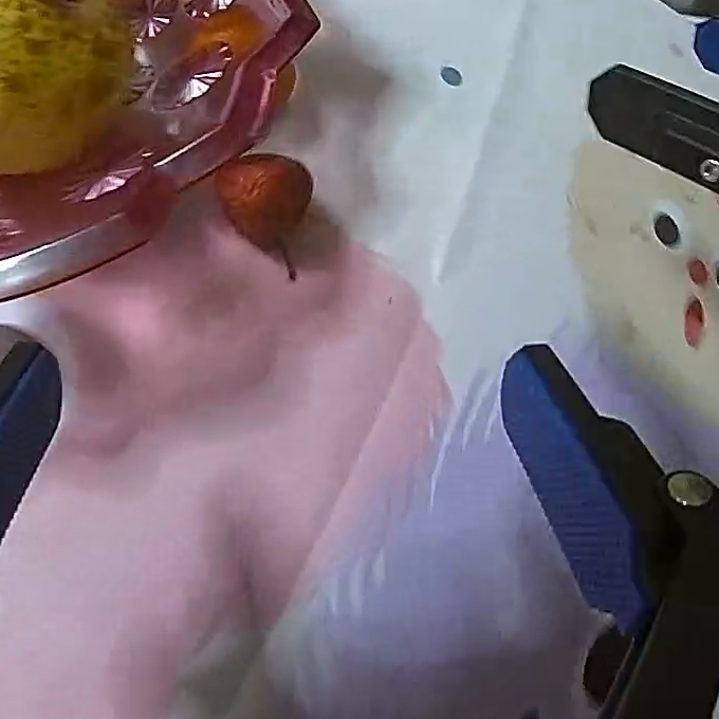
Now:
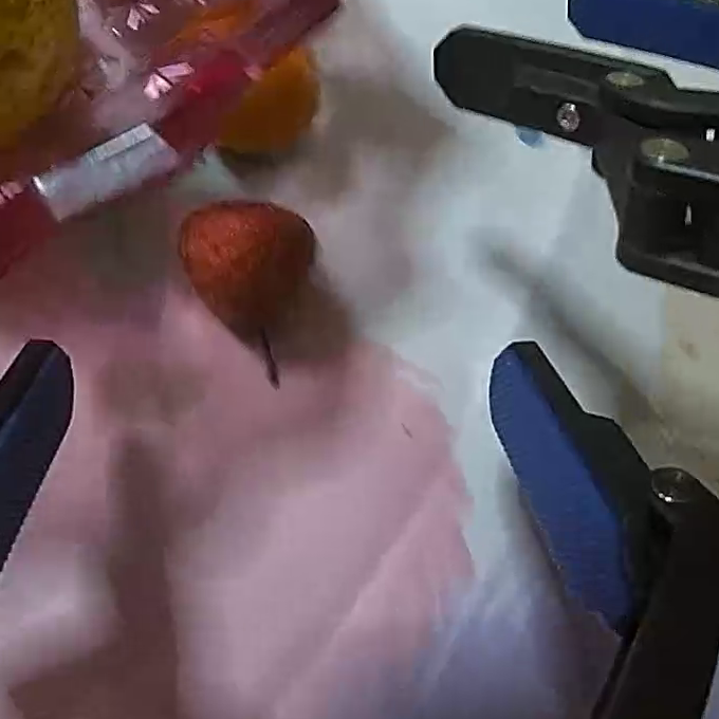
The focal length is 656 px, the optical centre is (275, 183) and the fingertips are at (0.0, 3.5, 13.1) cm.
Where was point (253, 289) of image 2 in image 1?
[275, 214]
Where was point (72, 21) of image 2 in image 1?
[130, 47]
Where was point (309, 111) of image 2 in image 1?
[290, 85]
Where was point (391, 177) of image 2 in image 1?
[352, 121]
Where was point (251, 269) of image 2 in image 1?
[272, 203]
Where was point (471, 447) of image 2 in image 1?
[435, 308]
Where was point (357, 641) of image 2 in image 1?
[367, 472]
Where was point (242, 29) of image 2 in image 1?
[255, 45]
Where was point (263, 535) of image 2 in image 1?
[302, 383]
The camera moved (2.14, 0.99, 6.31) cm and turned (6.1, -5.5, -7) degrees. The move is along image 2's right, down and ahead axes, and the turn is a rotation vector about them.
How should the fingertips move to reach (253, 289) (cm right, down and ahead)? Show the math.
In image 1: (275, 214)
Lens distortion: small
Corrected for the turn = (275, 214) rotated by (-6.1, 5.5, 7) degrees = (330, 288)
Disparity in x = 330 − 253 = 77 px
Pixels from centre = 330 − 275 = 55 px
Depth = (focal length × move right − pixels from centre × move ahead) / disparity = (656 × 2.14 − 55 × 6.31) / 77 = (1403.84 − 347.05) / 77 = 1056.79 / 77 = 13.7 cm
Right of the camera = (x − centre x) × depth / focal length = (253 − 275) × 13.7 / 656 = -0.5 cm
Down from the camera = (y − centre y) × depth / focal length = (289 − 183) × 13.7 / 656 = 2.2 cm
Offset = (right, down, depth) − fingertips = (-0.5, 2.2, 13.7) − (0.0, 3.5, 13.1) = (-0.5, -1.3, 0.6) cm
Would closing now pinch that exact spot? maybe
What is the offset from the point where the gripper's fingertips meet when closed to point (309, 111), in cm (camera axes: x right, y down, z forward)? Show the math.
In image 1: (290, 85)
Lens distortion: small
Corrected for the turn = (290, 85) rotated by (-6.1, 5.5, 7) degrees = (360, 161)
Disparity in x = 360 − 309 = 51 px
Pixels from centre = 360 − 275 = 85 px
Depth = (focal length × move right − pixels from centre × move ahead) / disparity = (656 × 2.14 − 85 × 6.31) / 51 = (1403.84 − 536.35) / 51 = 867.49 / 51 = 17.0 cm
Right of the camera = (x − centre x) × depth / focal length = (309 − 275) × 17.0 / 656 = 0.9 cm
Down from the camera = (y − centre y) × depth / focal length = (111 − 183) × 17.0 / 656 = -1.9 cm
Offset = (right, down, depth) − fingertips = (0.9, -1.9, 17.0) − (0.0, 3.5, 13.1) = (0.9, -5.4, 3.9) cm
Would closing now pinch that exact spot? no
